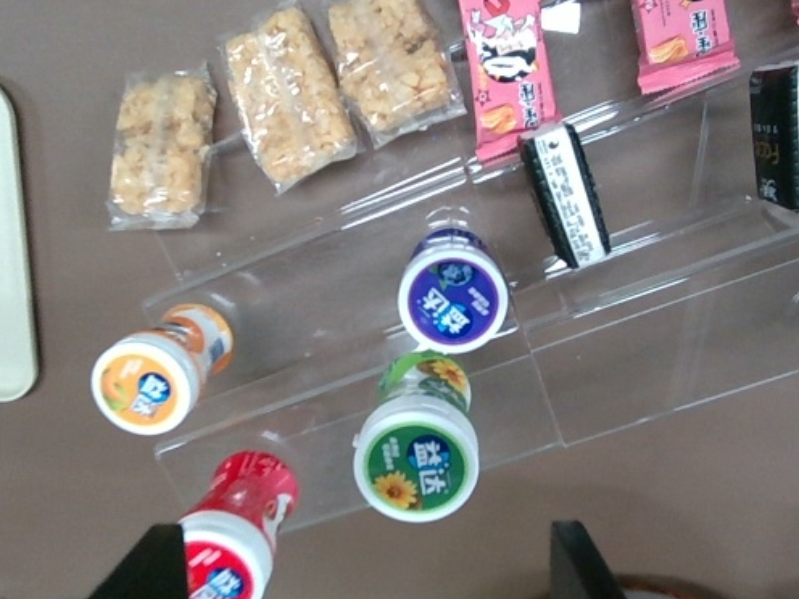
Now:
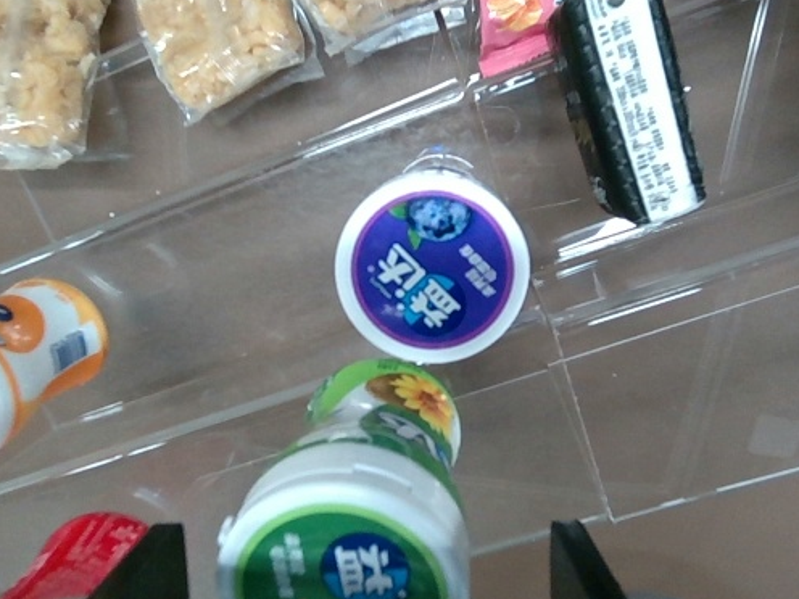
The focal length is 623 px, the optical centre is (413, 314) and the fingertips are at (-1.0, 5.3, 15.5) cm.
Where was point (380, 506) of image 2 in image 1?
[435, 422]
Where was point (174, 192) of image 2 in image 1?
[270, 241]
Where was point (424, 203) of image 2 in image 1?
[448, 265]
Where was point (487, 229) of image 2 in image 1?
[483, 278]
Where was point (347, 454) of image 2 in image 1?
[416, 399]
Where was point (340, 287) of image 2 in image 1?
[401, 312]
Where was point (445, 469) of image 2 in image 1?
[464, 410]
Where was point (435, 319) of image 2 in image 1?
[455, 328]
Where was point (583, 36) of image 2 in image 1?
[536, 164]
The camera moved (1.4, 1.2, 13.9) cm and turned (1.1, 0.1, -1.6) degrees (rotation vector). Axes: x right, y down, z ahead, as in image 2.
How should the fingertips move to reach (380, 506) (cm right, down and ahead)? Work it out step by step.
In image 1: (435, 422)
Lens distortion: small
Without the rotation = (435, 422) rotated by (-1.1, -0.1, 1.6) degrees = (431, 435)
Shift in y = 435 - 506 = -71 px
Pixels from centre = 435 - 314 = 121 px
Depth = (focal length · move down - pixels from centre · move ahead) / shift = (623 · 1.2 - 121 · 13.9) / (-71) = (747.6 - 1681.9) / (-71) = -934.3 / (-71) = 13.2 cm
Right of the camera = (x - centre x) · depth / focal length = (380 - 413) · 13.2 / 623 = -0.7 cm
Down from the camera = (y - centre y) · depth / focal length = (506 - 314) · 13.2 / 623 = 4.1 cm
From the fingertips = (right, down, depth) - fingertips = (-0.7, 4.1, 13.2) - (-1.0, 5.3, 15.5) = (0.3, -1.2, -2.3) cm
Would closing now pinch that exact spot? maybe
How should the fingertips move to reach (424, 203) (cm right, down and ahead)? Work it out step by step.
In image 1: (448, 265)
Lens distortion: small
Without the rotation = (448, 265) rotated by (-1.1, -0.1, 1.6) degrees = (448, 278)
Shift in y = 278 - 203 = 75 px
Pixels from centre = 278 - 314 = -36 px
Depth = (focal length · move down - pixels from centre · move ahead) / shift = (623 · 1.2 - (-36) · 13.9) / 75 = (747.6 - (-500.4)) / 75 = 1248 / 75 = 16.6 cm
Right of the camera = (x - centre x) · depth / focal length = (424 - 413) · 16.6 / 623 = 0.3 cm
Down from the camera = (y - centre y) · depth / focal length = (203 - 314) · 16.6 / 623 = -3.0 cm
From the fingertips = (right, down, depth) - fingertips = (0.3, -3.0, 16.6) - (-1.0, 5.3, 15.5) = (1.3, -8.3, 1.1) cm
Would closing now pinch that exact spot? no
